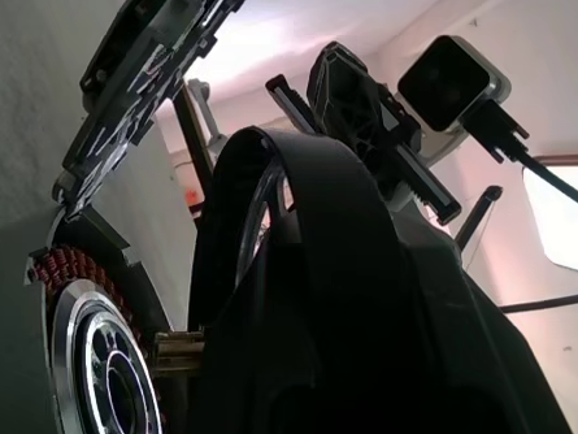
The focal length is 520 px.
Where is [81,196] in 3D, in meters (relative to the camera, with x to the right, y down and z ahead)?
(-0.053, -0.005, 0.128)

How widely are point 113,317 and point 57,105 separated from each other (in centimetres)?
12.7

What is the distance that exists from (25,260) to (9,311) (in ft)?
0.043

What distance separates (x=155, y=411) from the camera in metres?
0.151

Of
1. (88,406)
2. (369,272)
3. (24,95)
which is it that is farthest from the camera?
(24,95)

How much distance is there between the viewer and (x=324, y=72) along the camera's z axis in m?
0.229

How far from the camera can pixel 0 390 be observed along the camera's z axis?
87mm

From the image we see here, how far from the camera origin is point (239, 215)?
14.2 centimetres

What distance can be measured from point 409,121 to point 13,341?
20.3 cm

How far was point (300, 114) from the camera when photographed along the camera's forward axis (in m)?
0.267

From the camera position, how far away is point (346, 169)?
3.11 inches

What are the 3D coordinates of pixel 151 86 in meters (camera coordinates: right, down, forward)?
(-0.032, -0.030, 0.116)

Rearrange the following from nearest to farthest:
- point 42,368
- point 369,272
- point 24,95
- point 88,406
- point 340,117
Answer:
point 369,272 → point 42,368 → point 88,406 → point 24,95 → point 340,117

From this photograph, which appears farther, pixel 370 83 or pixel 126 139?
pixel 370 83

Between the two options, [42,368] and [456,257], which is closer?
[456,257]

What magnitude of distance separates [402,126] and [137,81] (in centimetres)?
16.5

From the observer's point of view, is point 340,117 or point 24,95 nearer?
point 24,95

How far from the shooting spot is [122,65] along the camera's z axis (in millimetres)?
101

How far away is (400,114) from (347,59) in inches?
1.61

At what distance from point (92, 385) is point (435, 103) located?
233mm

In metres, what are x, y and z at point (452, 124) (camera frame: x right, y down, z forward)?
(0.091, -0.052, 0.280)

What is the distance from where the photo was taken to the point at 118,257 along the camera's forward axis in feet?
0.552

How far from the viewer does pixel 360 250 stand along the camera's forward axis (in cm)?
6.7
